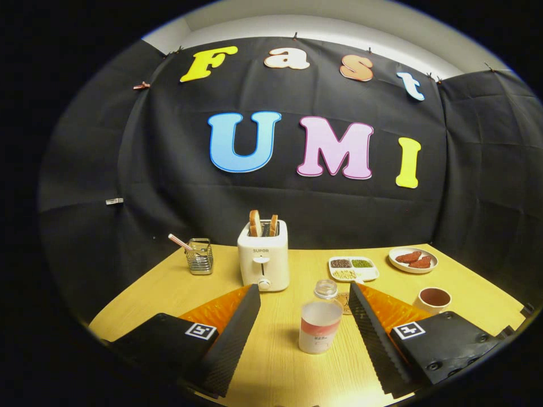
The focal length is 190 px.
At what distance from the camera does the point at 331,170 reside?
0.737m

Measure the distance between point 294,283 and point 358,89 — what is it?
99.0 cm

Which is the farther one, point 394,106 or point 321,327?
point 394,106

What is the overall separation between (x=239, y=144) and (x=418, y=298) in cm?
80.0

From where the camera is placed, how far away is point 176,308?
0.320 m

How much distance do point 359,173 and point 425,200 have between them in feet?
1.512

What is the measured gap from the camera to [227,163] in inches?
28.71

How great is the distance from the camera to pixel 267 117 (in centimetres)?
70.3

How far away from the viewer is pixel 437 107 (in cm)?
65.5

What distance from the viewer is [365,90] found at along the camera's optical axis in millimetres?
671

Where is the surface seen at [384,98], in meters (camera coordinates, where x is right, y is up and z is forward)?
(0.538, 0.642, 0.673)

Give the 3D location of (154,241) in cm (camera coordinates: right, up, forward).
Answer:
(-57.5, -19.5, 74.4)

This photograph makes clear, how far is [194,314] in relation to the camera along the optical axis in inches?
3.57

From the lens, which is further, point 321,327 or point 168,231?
point 168,231

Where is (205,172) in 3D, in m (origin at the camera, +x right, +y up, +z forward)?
(-0.278, 0.146, 0.729)

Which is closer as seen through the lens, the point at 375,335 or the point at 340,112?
the point at 375,335

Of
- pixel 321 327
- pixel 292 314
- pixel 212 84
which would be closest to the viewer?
pixel 321 327

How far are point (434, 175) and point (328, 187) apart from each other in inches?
26.29

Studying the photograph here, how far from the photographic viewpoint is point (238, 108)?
69.4cm

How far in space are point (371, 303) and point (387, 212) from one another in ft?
2.732

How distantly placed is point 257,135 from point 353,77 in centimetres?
62.0

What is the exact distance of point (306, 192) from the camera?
2.460 ft

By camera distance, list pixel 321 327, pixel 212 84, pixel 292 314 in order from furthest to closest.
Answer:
pixel 212 84, pixel 292 314, pixel 321 327
